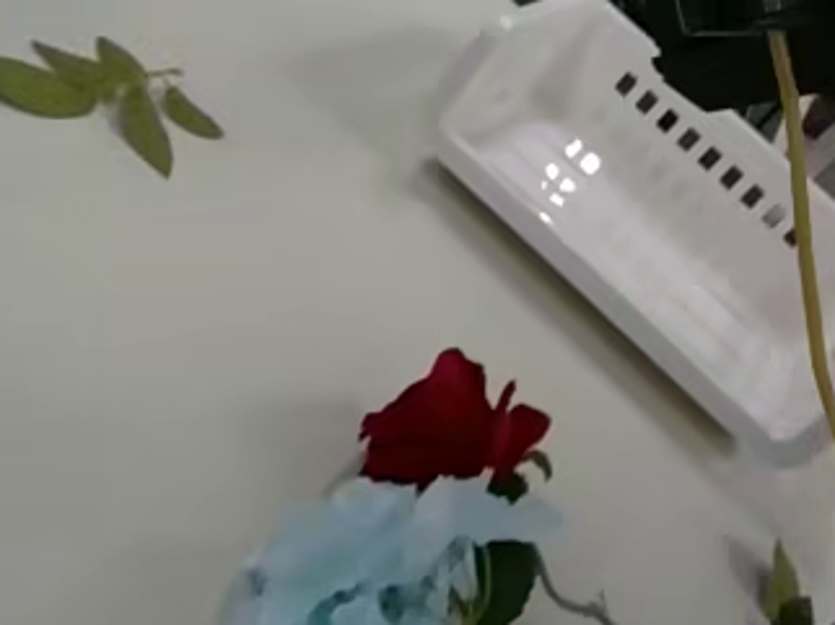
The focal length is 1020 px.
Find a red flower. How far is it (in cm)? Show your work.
Position in the image: (449, 418)
Endpoints: (410, 390), (479, 474)
Span in pixels = sqrt((479 - 410)**2 + (474 - 390)**2) = 109 px
Actual span ~ 4.9 cm
Distance from the camera = focal length * actual span / span in pixels = 1020 * 4.9 / 109 = 45.9 cm
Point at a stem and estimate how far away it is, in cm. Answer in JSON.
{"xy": [602, 613], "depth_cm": 51.9}
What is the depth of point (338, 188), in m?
0.676
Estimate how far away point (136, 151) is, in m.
0.589
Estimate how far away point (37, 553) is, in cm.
38.5
